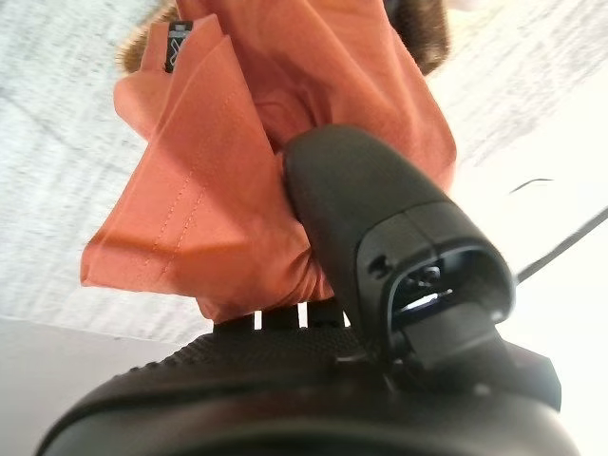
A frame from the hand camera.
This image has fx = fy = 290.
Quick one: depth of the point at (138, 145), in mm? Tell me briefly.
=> From the viewpoint of this photo, the point at (138, 145) is 714 mm away.
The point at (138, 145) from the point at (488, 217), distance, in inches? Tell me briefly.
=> The straight-line distance between the point at (138, 145) and the point at (488, 217) is 61 in.
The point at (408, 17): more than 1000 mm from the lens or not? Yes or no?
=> No
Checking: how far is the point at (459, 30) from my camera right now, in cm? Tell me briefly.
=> The camera is separated from the point at (459, 30) by 86 cm.
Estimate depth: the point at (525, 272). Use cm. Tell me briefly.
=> Along the camera's viewing axis, the point at (525, 272) is 194 cm out.
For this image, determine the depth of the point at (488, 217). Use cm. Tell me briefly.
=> The point at (488, 217) has a depth from the camera of 149 cm.
